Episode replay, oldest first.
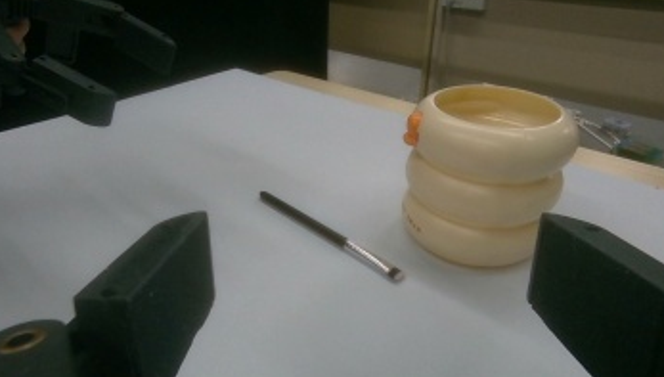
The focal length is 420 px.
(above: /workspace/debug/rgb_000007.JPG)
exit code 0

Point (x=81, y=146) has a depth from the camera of 45.3 centimetres.
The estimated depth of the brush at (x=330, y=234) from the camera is 31.0 centimetres.
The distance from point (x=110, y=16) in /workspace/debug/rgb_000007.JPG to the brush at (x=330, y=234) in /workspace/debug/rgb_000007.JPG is 20.8 centimetres.
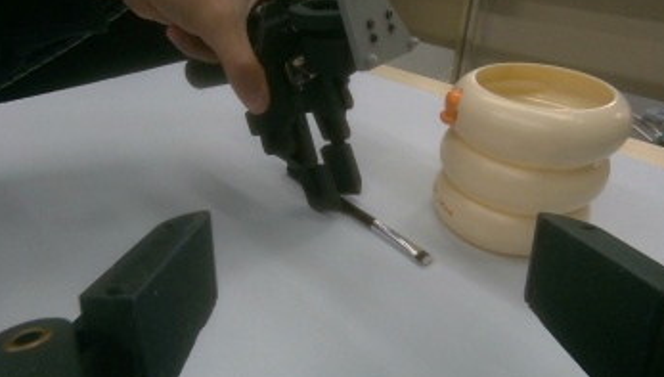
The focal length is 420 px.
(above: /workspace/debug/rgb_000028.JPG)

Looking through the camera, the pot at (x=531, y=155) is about 22.5 centimetres away.
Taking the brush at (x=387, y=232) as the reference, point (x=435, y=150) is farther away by 10.3 centimetres.
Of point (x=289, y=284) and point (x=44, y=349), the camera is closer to point (x=44, y=349).
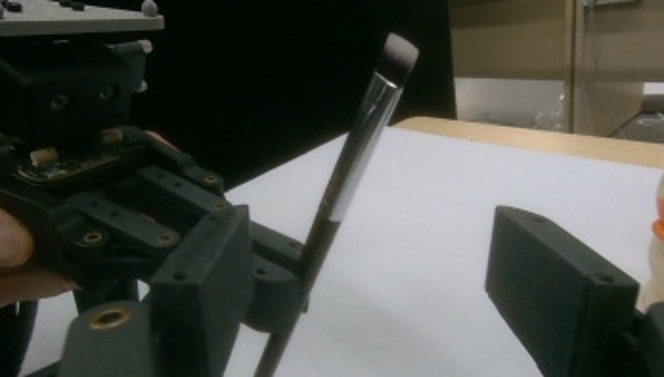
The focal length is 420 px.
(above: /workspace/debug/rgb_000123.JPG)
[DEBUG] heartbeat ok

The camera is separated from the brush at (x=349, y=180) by 10.7 centimetres.
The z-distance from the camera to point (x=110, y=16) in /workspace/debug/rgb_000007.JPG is 27.4 centimetres.
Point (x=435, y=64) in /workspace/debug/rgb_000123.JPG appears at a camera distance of 137.8 centimetres.
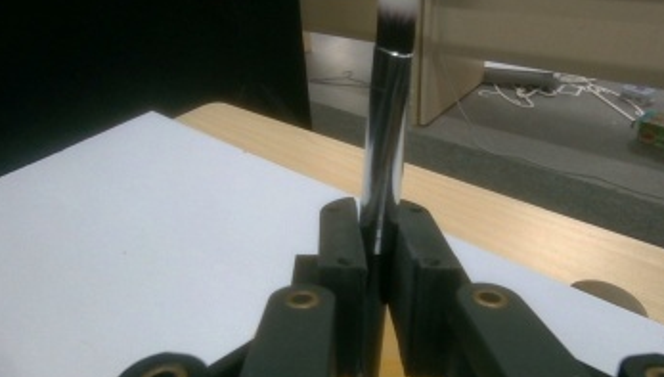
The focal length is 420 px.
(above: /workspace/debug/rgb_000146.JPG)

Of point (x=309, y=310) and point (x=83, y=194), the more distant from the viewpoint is point (x=83, y=194).
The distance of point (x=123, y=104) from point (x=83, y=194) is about 71.8 centimetres.
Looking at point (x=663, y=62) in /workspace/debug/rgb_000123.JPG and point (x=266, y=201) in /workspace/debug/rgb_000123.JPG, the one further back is point (x=663, y=62) in /workspace/debug/rgb_000123.JPG.
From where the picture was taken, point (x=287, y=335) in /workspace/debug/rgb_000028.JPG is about 22.1 centimetres away.
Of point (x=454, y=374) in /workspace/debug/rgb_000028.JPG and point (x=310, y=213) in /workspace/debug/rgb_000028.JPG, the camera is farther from point (x=310, y=213) in /workspace/debug/rgb_000028.JPG.
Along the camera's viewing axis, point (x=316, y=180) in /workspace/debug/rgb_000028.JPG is 28.8 centimetres out.
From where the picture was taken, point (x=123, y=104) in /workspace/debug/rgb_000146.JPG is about 103.9 centimetres away.
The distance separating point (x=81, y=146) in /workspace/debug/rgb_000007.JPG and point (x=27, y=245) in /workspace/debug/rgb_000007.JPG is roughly 17.4 centimetres.
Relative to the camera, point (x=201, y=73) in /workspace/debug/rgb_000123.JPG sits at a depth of 94.5 centimetres.
